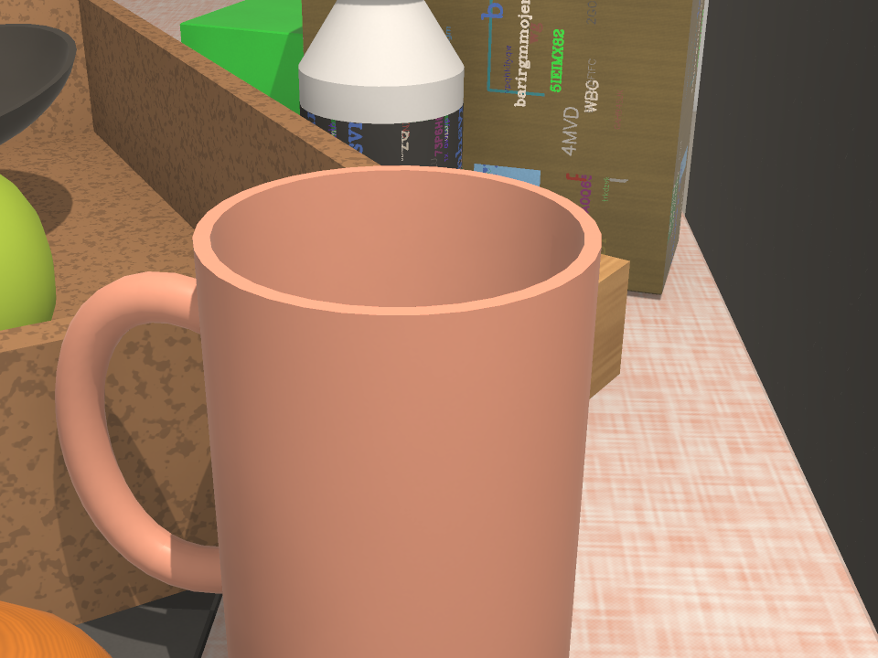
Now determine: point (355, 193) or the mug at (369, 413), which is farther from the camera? Point (355, 193)
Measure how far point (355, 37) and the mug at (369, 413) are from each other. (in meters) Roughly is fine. About 0.22 m
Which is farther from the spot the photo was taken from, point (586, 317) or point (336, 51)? Point (336, 51)
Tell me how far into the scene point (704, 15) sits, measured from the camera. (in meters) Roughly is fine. About 3.50 m
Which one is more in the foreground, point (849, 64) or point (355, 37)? Point (355, 37)
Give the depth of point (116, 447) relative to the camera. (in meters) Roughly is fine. About 0.26 m
